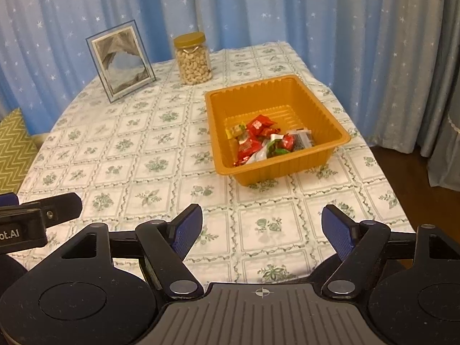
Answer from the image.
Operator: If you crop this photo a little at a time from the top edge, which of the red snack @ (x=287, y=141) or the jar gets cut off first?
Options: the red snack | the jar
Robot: the jar
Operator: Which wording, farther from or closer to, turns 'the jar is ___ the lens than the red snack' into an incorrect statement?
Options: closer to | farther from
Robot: closer to
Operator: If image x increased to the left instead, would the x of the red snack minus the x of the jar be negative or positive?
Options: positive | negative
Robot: negative
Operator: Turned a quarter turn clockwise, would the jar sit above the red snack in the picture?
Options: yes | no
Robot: yes
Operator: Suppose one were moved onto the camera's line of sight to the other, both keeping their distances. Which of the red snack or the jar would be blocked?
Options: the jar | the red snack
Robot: the jar
